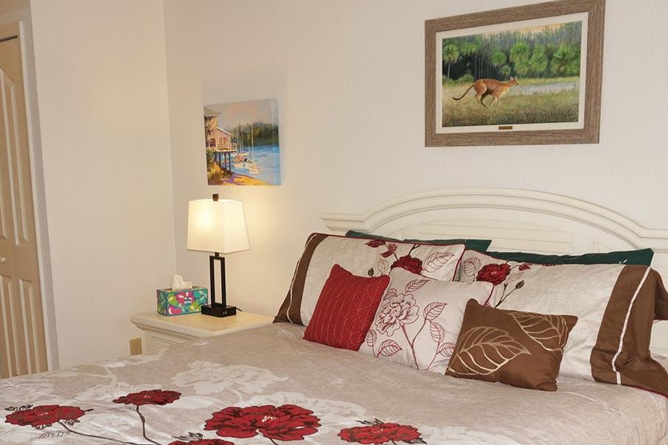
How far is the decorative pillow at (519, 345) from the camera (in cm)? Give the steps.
Opposite edges: (457, 336), (563, 354)
Physical span ≈ 33.4 cm
Apparent span = √((563 − 457)² + (354 − 336)²) = 108 px
Focal length ≈ 780 px
Depth = focal length × physical span ÷ apparent span = 780 × 33.4 ÷ 108 = 241.2 cm
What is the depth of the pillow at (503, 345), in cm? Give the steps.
Opposite edges: (457, 337), (563, 354)
Physical span ≈ 33.4 cm
Apparent span = √((563 − 457)² + (354 − 337)²) = 107 px
Depth = focal length × physical span ÷ apparent span = 780 × 33.4 ÷ 107 = 243.5 cm
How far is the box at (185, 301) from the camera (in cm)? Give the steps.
Opposite edges: (156, 303), (208, 299)
Physical span ≈ 26.1 cm
Apparent span = √((208 − 156)² + (303 − 299)²) = 52 px
Depth = focal length × physical span ÷ apparent span = 780 × 26.1 ÷ 52 = 391.5 cm
